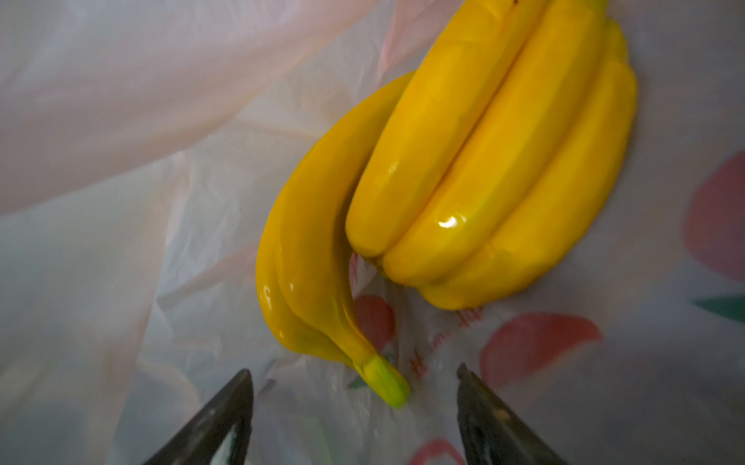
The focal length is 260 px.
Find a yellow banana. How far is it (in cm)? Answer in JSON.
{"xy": [474, 50], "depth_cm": 9.3}
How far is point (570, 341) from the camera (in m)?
0.118
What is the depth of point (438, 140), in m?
0.099
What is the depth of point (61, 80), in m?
0.268
